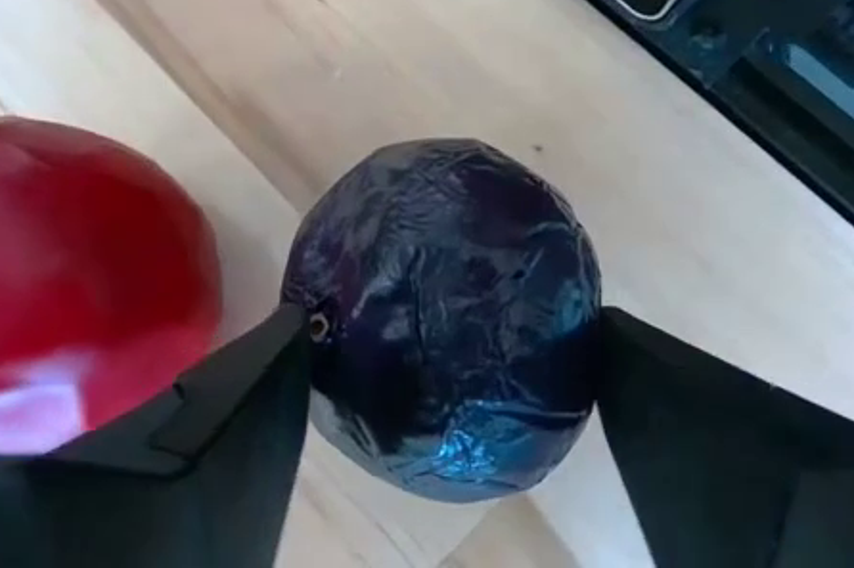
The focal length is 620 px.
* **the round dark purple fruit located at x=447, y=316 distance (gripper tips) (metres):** 0.02
